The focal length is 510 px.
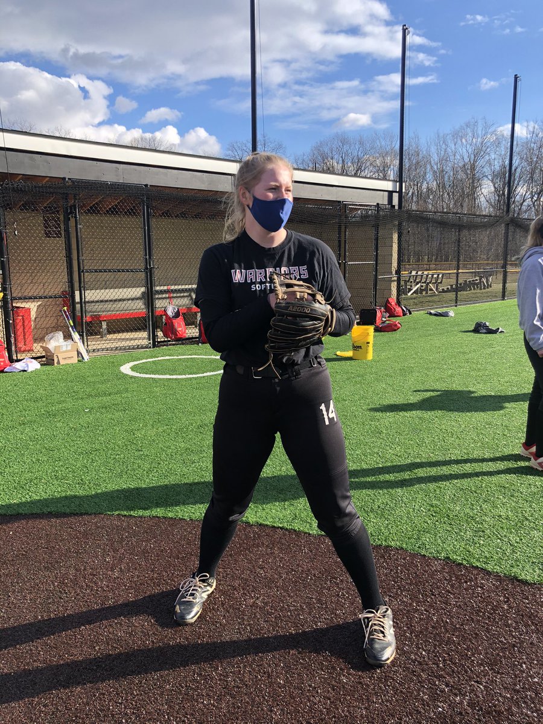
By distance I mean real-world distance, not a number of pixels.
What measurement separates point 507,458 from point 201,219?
12.1 meters

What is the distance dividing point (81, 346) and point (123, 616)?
7.16 m

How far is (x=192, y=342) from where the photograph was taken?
35.6 ft

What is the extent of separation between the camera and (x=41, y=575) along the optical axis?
280 centimetres

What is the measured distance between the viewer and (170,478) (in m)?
3.99

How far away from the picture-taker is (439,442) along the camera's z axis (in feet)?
15.3

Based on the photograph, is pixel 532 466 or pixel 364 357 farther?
pixel 364 357

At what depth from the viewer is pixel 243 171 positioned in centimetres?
222

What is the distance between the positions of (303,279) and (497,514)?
220 centimetres

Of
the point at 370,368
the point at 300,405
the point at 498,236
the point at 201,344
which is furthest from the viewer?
the point at 498,236

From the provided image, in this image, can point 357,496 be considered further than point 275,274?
Yes

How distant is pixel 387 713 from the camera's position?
187cm

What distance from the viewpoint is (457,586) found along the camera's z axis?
8.49ft

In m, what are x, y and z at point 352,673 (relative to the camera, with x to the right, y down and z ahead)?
(0.33, 1.25, 2.07)

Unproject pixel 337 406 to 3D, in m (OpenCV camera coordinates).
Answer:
(0.75, 0.51, 5.85)

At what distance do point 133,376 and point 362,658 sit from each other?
6.04 meters

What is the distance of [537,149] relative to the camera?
3959 centimetres

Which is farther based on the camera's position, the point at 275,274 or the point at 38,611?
the point at 38,611

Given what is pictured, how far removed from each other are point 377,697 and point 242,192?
2078 mm

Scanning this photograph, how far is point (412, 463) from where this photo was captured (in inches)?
165

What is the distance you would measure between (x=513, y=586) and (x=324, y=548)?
3.24 feet

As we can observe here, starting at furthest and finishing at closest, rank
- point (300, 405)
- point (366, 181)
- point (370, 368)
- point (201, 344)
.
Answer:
1. point (366, 181)
2. point (201, 344)
3. point (370, 368)
4. point (300, 405)

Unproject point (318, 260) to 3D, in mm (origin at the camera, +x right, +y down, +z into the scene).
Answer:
(202, -430, 2186)
